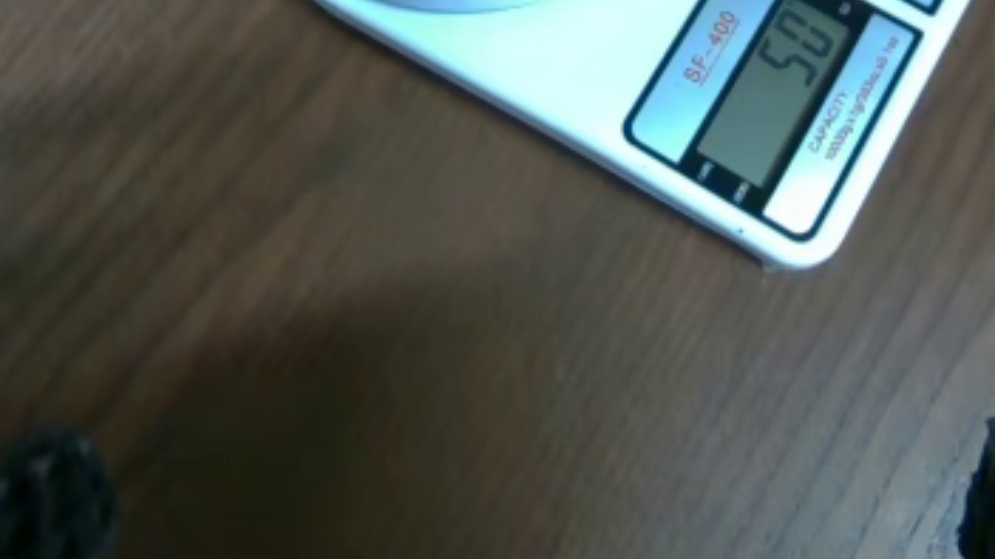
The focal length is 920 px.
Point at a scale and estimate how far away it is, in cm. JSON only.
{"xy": [698, 7], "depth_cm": 24.7}
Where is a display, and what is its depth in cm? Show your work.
Position in the image: (800, 46)
Opposite edges: (741, 71), (805, 108)
Size in the image = sqrt((805 - 741)^2 + (108 - 71)^2) = 74 px
Actual size: about 1.9 cm
Depth = focal length * actual size / size in the image = 920 * 1.9 / 74 = 23.6 cm
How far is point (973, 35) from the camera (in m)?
0.258
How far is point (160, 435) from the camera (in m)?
0.242
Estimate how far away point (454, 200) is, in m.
0.255
